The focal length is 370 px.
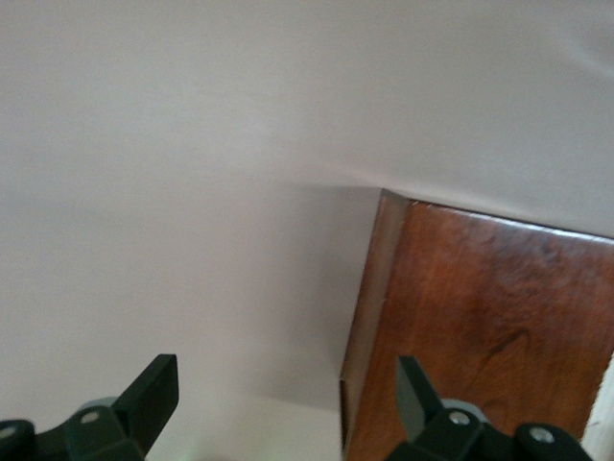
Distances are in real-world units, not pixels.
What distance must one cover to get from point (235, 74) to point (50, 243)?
43.6cm

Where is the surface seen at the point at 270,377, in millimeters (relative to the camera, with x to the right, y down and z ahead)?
(-72, 256, 664)

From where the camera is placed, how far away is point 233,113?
0.592 meters

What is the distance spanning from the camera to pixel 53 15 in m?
0.583

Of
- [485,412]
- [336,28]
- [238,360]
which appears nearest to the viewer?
[485,412]

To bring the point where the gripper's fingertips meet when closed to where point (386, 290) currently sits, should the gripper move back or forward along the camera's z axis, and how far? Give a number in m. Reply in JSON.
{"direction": "forward", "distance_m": 0.243}

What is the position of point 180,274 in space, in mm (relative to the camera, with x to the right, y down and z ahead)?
(-223, 68, 642)

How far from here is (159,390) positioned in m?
0.137

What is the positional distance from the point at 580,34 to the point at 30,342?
1048 millimetres

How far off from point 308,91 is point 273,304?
0.354m

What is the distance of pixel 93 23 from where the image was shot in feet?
1.907

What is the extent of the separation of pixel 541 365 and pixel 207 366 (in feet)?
1.707

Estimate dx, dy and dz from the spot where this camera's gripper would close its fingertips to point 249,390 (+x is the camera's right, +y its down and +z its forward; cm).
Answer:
(-9.9, 22.0, 50.7)

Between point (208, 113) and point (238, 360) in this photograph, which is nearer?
point (208, 113)

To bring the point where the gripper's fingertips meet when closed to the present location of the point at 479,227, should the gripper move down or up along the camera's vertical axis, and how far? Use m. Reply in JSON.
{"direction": "up", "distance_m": 0.070}

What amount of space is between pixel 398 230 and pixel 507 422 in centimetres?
25.5

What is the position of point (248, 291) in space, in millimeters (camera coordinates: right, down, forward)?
(-105, 97, 639)

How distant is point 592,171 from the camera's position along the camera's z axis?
0.572m

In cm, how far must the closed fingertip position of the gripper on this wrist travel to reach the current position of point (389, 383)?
29.9

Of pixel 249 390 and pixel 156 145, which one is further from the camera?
pixel 249 390

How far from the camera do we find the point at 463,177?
58.5cm

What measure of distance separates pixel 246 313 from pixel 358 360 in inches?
9.21

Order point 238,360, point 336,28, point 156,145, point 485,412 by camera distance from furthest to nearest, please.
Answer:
point 238,360 → point 156,145 → point 336,28 → point 485,412

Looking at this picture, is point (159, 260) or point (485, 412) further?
point (159, 260)

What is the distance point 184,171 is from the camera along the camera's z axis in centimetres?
61.2

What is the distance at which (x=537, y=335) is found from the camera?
40.2cm

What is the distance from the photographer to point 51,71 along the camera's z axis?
0.598 m
